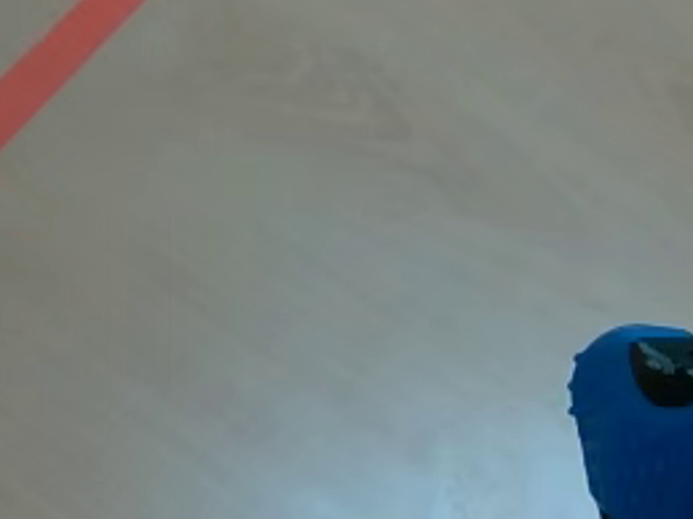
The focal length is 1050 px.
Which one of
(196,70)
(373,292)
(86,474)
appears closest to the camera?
(86,474)

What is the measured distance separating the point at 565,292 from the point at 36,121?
20.7 cm

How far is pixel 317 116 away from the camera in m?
0.416

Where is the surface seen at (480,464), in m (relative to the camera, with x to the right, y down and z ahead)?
(0.045, 0.070, 0.355)

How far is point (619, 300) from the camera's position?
1.331 feet

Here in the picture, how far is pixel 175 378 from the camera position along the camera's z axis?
34.4 centimetres

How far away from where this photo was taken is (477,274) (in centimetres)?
39.6

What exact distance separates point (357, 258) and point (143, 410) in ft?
0.326

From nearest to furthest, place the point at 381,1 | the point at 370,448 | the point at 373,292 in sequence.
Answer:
the point at 370,448 → the point at 373,292 → the point at 381,1

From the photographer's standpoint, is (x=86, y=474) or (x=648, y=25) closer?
(x=86, y=474)

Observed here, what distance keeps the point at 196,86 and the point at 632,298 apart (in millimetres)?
186

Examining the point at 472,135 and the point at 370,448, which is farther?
the point at 472,135

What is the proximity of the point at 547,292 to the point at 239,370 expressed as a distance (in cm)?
12.3

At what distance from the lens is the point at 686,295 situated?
415 mm

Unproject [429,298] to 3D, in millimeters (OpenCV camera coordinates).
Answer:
(30, 15, 385)

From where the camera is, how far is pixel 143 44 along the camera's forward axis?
41.4 cm

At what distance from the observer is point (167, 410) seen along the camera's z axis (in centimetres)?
33.8

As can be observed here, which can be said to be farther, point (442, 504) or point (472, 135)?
point (472, 135)

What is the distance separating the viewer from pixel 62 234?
0.362 meters

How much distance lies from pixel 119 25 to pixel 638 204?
21.9 cm

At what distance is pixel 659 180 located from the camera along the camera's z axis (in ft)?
1.452

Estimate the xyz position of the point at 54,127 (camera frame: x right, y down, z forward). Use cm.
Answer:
(-10.8, -4.9, 38.4)

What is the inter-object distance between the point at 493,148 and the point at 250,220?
0.109 meters
